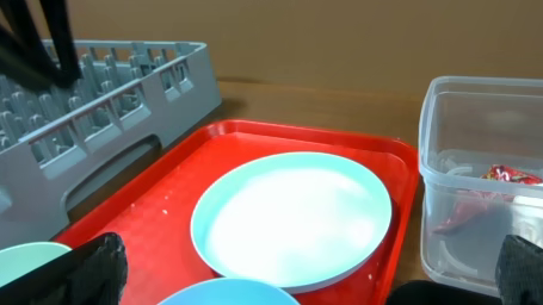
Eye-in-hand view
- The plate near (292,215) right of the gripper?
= No.
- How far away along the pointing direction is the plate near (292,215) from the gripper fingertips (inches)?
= 9.0
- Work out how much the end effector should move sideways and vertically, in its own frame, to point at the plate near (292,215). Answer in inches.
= 0.8 left, 7.0 down
